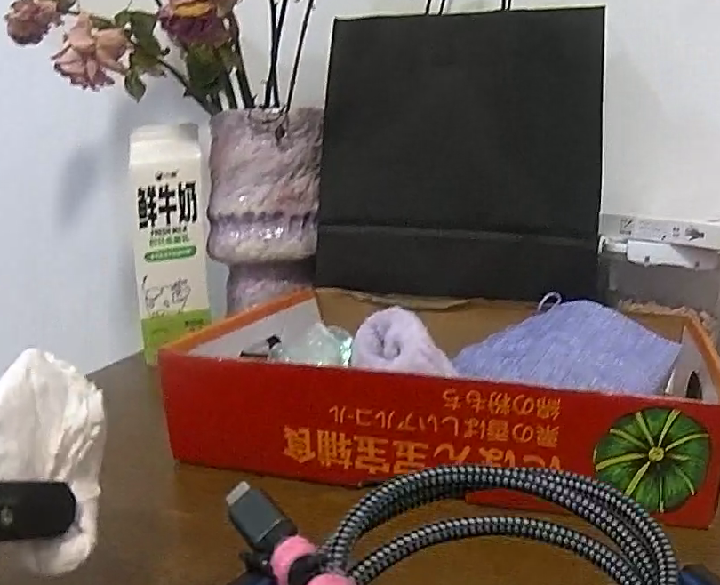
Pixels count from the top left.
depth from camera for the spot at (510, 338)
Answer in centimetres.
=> 43.1 centimetres
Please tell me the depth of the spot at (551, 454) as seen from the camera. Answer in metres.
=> 0.310 metres
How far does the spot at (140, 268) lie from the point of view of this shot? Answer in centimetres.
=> 61.7 centimetres
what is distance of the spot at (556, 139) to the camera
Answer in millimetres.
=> 517 millimetres
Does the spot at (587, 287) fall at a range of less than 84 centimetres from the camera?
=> Yes
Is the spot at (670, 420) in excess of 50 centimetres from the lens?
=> No
